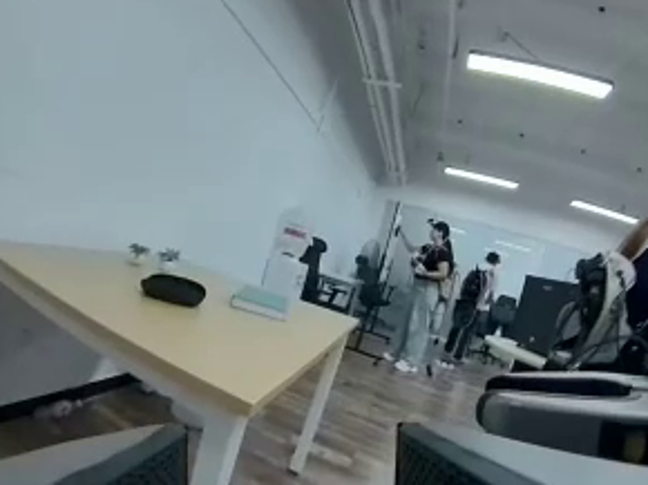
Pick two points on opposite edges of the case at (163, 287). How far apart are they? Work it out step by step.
Real size ~ 16.8 cm
Edges: (141, 283), (204, 296)
Size in pixels = sqrt((204 - 141)**2 + (296 - 283)**2) = 64 px
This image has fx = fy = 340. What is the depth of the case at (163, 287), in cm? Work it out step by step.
Depth = focal length * real size / size in pixels = 340 * 16.8 / 64 = 89.2 cm
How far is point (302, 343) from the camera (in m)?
0.837
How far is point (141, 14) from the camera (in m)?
1.175
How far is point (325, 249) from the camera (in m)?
3.922
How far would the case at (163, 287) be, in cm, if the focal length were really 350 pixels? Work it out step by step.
Depth = focal length * real size / size in pixels = 350 * 16.8 / 64 = 91.9 cm
